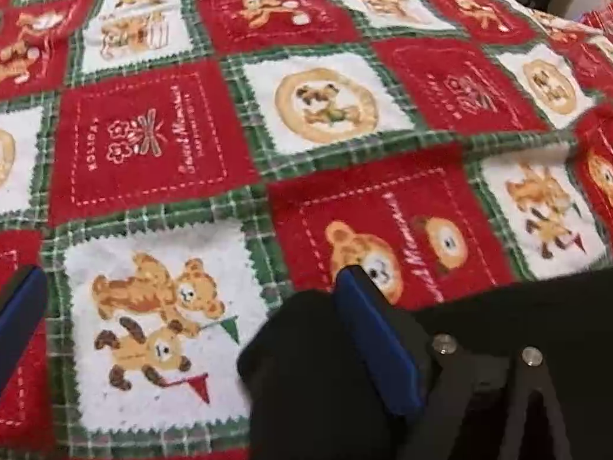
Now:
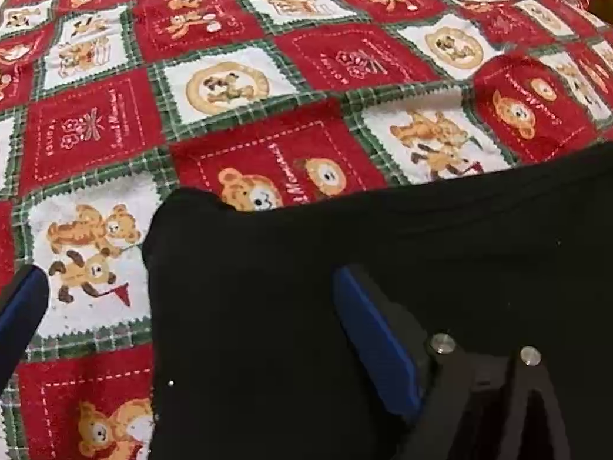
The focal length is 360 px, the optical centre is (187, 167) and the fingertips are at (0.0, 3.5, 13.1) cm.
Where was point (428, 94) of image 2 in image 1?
[542, 148]
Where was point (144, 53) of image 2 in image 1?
[214, 40]
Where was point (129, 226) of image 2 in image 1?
[208, 293]
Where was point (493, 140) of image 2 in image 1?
[588, 207]
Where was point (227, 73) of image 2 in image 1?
[324, 83]
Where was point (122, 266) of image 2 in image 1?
[200, 350]
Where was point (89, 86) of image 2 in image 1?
[143, 76]
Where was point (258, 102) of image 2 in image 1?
[374, 134]
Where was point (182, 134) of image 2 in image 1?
[282, 169]
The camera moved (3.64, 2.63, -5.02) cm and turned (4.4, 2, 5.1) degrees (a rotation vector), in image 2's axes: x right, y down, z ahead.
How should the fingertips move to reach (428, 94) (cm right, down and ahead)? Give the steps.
Match in image 1: (542, 148)
Lens distortion: too large to triangulate
Estimated depth ≈ 17.7 cm
Right of the camera ≈ 14.3 cm
Down from the camera ≈ -4.4 cm
Offset = (right, down, depth) - fingertips = (14.3, -4.4, 17.7) - (0.0, 3.5, 13.1) = (14.3, -7.9, 4.6) cm
Is that point where the fingertips would close? no
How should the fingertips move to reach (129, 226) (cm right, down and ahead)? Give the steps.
Match in image 1: (208, 293)
Lens distortion: small
Without the rotation = (208, 293) rotated by (-4.4, -2, -5.1) degrees = (209, 323)
Shift in y = 323 - 226 = 97 px
Pixels from centre = 323 - 167 = 156 px
Depth = (focal length * move down - pixels from centre * move ahead) / shift = (360 * 2.63 - 156 * (-5.02)) / 97 = (946.8 - (-783.12)) / 97 = 1729.92 / 97 = 17.8 cm
Right of the camera ≈ -3.0 cm
Down from the camera ≈ 3.0 cm
Offset = (right, down, depth) - fingertips = (-3.0, 3.0, 17.8) - (0.0, 3.5, 13.1) = (-3.0, -0.5, 4.7) cm
Is that point where the fingertips would close? no
